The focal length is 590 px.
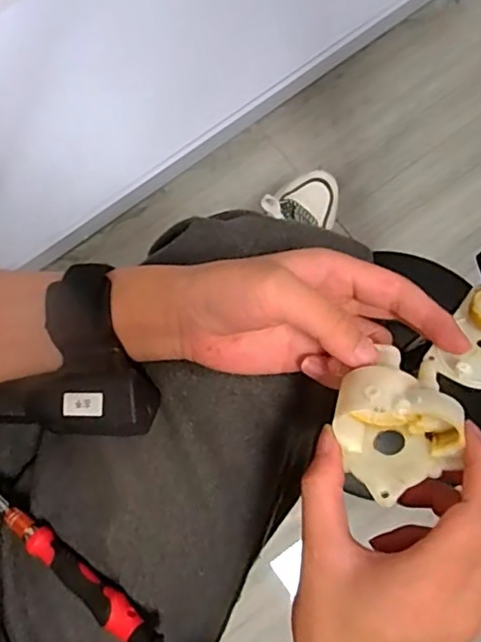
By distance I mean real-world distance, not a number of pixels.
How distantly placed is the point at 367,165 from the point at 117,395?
894 mm

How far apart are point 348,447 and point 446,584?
0.246ft

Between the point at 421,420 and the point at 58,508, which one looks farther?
the point at 58,508

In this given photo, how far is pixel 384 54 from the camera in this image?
3.866ft

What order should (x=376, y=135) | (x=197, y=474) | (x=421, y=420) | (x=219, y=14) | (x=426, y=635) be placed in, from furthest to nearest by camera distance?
(x=376, y=135), (x=219, y=14), (x=197, y=474), (x=421, y=420), (x=426, y=635)

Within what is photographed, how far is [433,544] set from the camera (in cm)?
24.1

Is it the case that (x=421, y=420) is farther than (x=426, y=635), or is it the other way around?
(x=421, y=420)

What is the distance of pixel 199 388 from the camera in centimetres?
34.1

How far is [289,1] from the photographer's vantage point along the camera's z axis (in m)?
0.99

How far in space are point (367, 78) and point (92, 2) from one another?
0.52m

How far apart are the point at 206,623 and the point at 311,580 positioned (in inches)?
4.76

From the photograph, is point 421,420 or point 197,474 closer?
point 421,420

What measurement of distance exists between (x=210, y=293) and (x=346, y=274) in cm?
7.0

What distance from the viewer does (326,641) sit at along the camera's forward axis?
0.25m

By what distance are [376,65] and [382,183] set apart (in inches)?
10.28

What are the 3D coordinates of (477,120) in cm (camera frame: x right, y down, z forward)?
(44.7, -37.7, 114.3)

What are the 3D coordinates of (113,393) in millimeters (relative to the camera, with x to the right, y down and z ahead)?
(-68, 39, 312)

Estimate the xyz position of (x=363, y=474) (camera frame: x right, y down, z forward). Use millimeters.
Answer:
(59, 75, 284)

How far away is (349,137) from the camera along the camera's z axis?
1.11 meters

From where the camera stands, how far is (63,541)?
1.125 feet

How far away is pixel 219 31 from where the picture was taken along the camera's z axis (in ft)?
3.20

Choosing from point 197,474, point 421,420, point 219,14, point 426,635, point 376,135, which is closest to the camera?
point 426,635

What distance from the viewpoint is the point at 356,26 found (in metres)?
1.01
